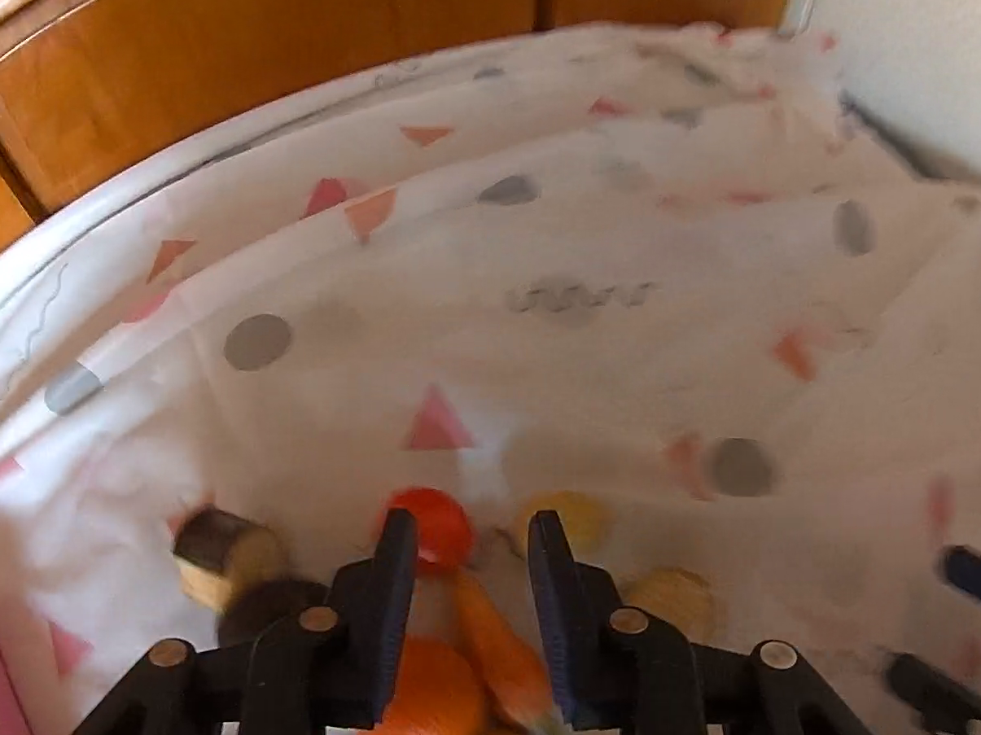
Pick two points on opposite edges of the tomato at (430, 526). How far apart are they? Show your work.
Real span ≈ 3.0 cm
Edge pixels: (402, 491), (462, 565)
Apparent span = √((462 − 402)² + (565 − 491)²) = 95 px
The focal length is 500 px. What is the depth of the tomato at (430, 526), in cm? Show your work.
Distance from the camera = focal length × real span ÷ apparent span = 500 × 3.0 ÷ 95 = 15.8 cm
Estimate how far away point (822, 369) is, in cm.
18.8
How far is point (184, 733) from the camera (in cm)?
5.1
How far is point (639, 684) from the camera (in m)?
0.060
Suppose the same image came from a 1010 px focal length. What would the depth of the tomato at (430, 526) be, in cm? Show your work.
Distance from the camera = focal length × real span ÷ apparent span = 1010 × 3.0 ÷ 95 = 31.9 cm
